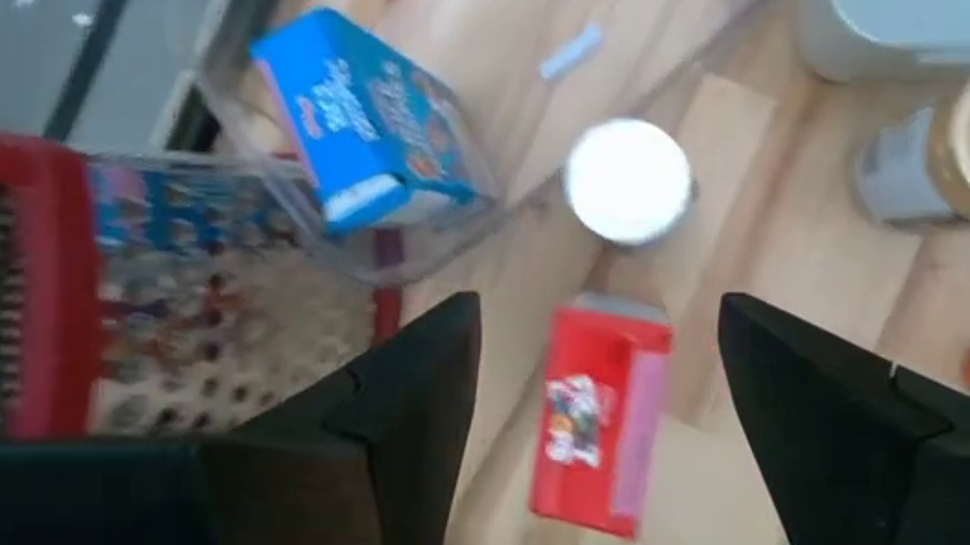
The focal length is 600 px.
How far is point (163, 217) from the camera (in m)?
0.20
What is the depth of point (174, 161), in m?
0.22
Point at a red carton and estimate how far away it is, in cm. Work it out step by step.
Position in the image: (612, 333)
Edges: (545, 404), (656, 423)
Apparent span = √((656 - 545)² + (423 - 404)²) = 113 px
Actual span ≈ 3.8 cm
Depth = focal length × actual span / apparent span = 600 × 3.8 / 113 = 20.2 cm
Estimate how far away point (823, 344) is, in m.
0.08
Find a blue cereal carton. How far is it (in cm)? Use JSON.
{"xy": [366, 104], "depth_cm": 21.6}
